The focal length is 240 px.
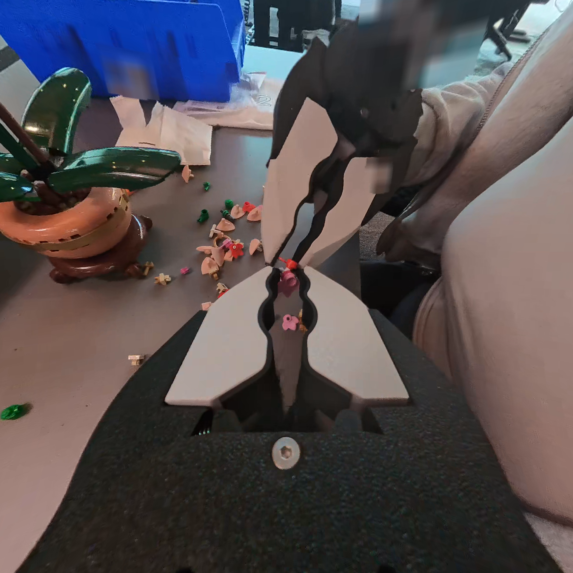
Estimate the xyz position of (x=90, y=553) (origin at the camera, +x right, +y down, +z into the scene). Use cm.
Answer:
(-3.1, 4.2, 3.8)

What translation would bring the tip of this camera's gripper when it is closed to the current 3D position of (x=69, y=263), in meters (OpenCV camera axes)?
(-0.179, -0.010, 0.054)

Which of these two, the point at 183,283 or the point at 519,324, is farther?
the point at 183,283

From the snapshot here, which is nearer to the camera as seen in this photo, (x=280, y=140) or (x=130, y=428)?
(x=130, y=428)

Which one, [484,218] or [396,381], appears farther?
[484,218]

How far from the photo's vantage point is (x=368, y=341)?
0.264 feet

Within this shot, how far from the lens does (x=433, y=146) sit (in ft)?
0.78

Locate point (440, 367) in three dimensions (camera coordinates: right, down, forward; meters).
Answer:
(0.147, 0.077, 0.228)

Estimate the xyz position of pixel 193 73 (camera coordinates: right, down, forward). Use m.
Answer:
(-0.131, -0.300, 0.340)

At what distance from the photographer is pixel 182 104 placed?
365mm

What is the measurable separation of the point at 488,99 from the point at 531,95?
5.1 cm

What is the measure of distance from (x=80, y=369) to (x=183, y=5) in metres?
0.40

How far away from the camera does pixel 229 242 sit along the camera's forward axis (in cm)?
24.0

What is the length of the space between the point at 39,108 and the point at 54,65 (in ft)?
0.90

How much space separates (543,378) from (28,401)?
0.33m

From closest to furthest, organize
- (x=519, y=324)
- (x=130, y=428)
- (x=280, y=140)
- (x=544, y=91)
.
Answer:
(x=130, y=428) → (x=280, y=140) → (x=519, y=324) → (x=544, y=91)

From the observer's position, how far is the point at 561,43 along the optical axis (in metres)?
0.18

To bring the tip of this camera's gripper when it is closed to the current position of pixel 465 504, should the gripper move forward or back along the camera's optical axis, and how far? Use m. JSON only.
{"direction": "back", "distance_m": 0.102}

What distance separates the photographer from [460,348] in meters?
0.19

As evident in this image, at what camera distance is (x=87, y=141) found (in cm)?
31.4

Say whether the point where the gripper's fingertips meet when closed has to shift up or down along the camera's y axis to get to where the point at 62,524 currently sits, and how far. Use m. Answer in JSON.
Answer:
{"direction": "down", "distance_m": 0.053}

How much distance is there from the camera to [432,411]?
0.06m

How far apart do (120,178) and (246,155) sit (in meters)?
0.22

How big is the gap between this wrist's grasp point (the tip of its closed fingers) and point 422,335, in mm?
193

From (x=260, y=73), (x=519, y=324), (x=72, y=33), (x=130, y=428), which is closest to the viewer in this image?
(x=130, y=428)

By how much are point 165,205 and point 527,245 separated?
0.33 m

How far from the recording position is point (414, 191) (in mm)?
330
